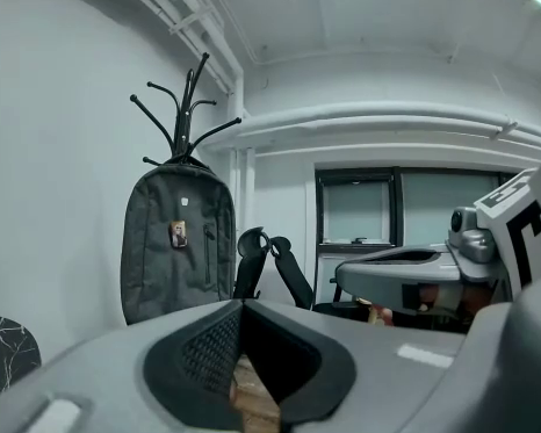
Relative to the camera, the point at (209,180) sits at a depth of 1.6 ft.
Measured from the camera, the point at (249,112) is 5.9 ft away.
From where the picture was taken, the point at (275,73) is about 5.8 ft away.
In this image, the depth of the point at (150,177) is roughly 1.2 ft.
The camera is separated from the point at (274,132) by 5.0 ft.
